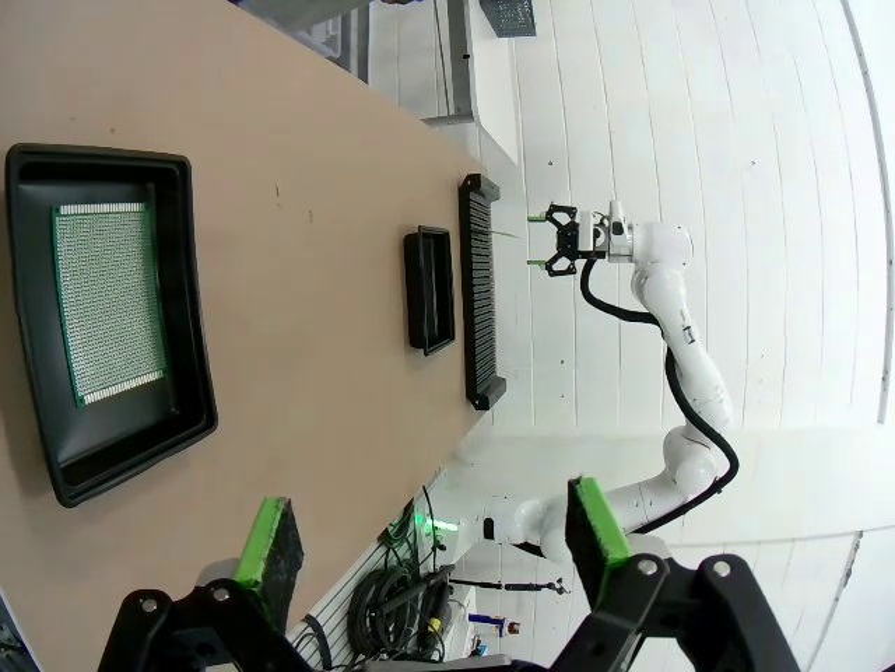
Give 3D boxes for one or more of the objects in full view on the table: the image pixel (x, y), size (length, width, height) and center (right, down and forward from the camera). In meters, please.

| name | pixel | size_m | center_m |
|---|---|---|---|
| black plastic tray | [88, 451] | [0.189, 0.132, 0.030] | [-0.199, -0.014, 0.251] |

